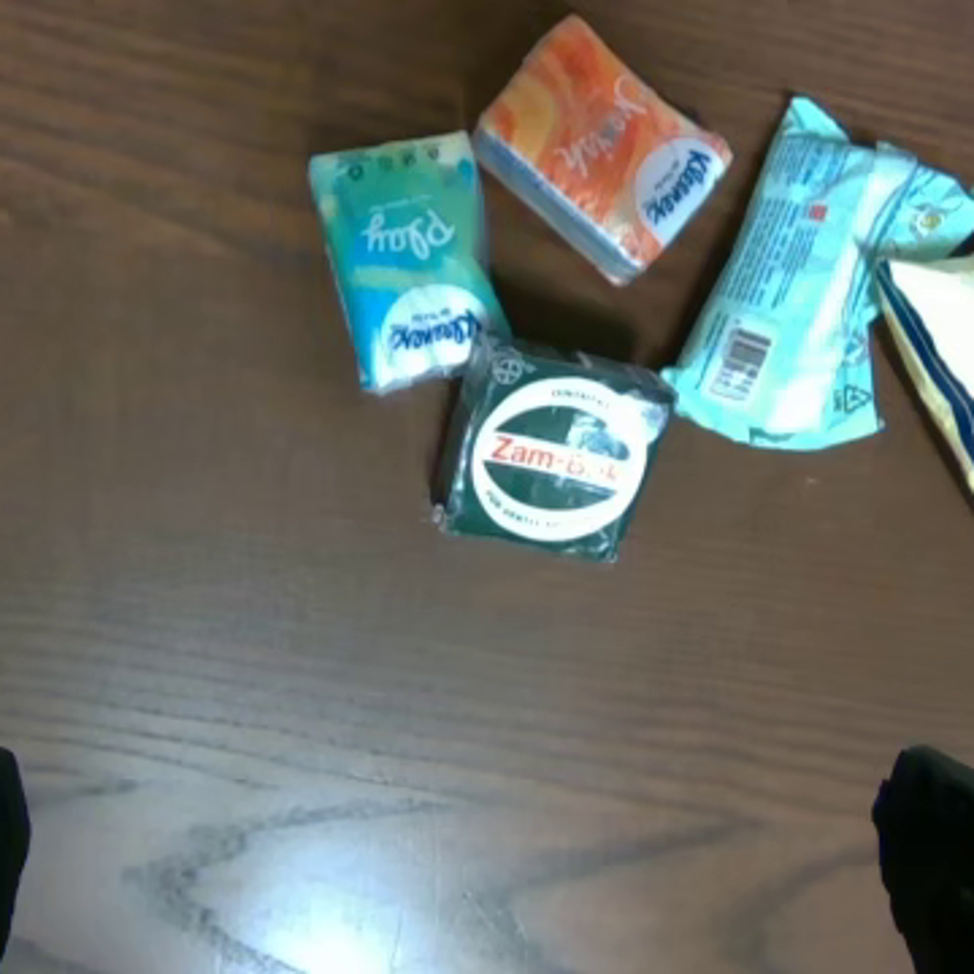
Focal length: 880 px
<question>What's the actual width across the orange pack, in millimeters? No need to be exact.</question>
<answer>73 millimetres wide.</answer>
